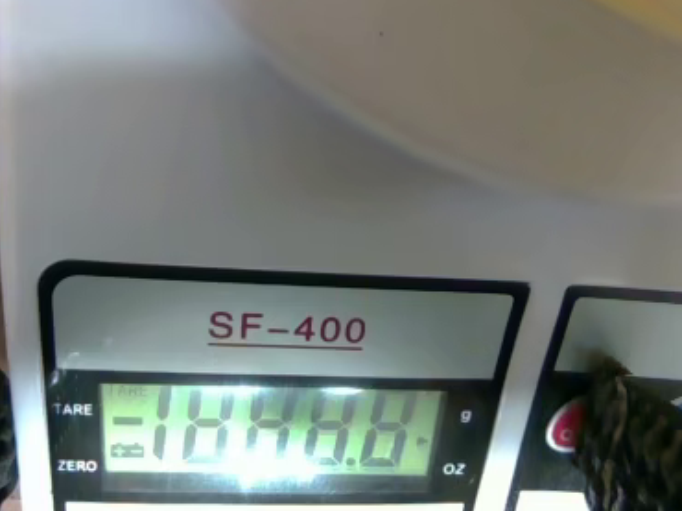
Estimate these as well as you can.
[request] How long is the display near (262, 432), measured along its longest visible side? Answer in a sentence.
[reply] Measured end to end, the display near (262, 432) is approximately 5.1 cm.
[request] Could you work out the distance between the red button near (566, 423) and the display near (262, 432)? Answer in a sentence.
[reply] The display near (262, 432) lies at a distance from the red button near (566, 423) of about 4.8 cm.
